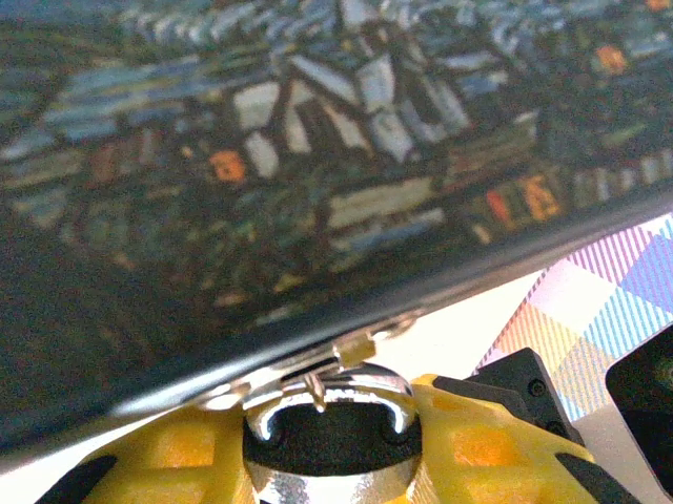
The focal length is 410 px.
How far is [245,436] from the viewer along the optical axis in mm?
70

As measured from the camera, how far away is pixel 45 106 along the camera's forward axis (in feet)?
0.193

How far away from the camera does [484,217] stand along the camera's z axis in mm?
57

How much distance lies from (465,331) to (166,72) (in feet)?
1.656

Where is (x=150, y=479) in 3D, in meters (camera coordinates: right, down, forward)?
(-0.025, 0.032, 0.058)

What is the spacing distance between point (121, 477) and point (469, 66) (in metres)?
0.083

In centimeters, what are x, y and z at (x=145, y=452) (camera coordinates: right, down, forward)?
(-2.9, 3.1, 6.5)

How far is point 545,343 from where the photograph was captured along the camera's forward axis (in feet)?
2.062

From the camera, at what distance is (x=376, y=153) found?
0.202 ft

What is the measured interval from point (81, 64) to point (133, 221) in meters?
0.026

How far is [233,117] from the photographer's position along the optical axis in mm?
63

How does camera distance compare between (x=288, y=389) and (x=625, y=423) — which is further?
(x=625, y=423)

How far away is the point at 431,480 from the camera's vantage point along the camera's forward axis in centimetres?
6.1

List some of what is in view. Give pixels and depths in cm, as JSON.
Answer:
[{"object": "padlock", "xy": [326, 439], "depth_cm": 7.2}]

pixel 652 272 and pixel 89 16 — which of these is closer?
pixel 89 16

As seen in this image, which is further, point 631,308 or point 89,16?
point 631,308

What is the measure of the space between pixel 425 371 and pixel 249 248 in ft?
1.563

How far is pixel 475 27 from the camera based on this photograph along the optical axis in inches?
2.75
